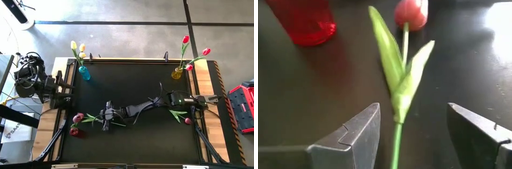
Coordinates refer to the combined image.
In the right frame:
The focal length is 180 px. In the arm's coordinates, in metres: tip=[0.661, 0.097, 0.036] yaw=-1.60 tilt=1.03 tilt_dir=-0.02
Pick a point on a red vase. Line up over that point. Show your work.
Red vase: pixel (301, 13)
Spot straight below the gripper: (415, 129)
Error right in the image ≈ -0.102 m
Error up in the image ≈ 0.093 m
Image right, in the arm's axes = (cos(yaw), sin(yaw)) = (cos(-1.60), sin(-1.60)) = (-0.029, -1.000)
Image up, in the arm's axes = (-sin(yaw), cos(yaw)) = (1.000, -0.029)
Move = error right * image right + error up * image up = -0.102 * (-0.029, -1.000) + 0.093 * (1.000, -0.029) = (0.096, 0.099) m
Target = tip + move = (0.661, 0.097) + (0.096, 0.099) = (0.757, 0.196) m
Distance to move = sqrt(0.096^2 + 0.099^2) = 0.138 m
Lined up already (within 0.02 m)? 0.138 >= 0.02, so no
